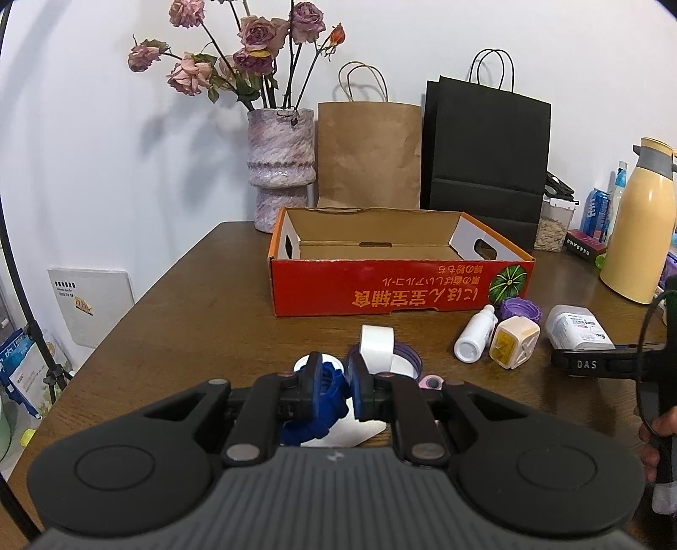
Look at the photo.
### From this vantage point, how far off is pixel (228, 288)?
Maybe 16.1 inches.

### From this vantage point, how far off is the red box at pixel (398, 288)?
Maybe 13.7 inches.

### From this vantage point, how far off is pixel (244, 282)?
Maybe 16.7 inches.

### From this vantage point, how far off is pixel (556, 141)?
Maybe 23.2 inches.

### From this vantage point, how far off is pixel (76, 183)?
Maybe 26.0 inches.

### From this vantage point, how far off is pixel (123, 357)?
Maybe 10.6 inches.

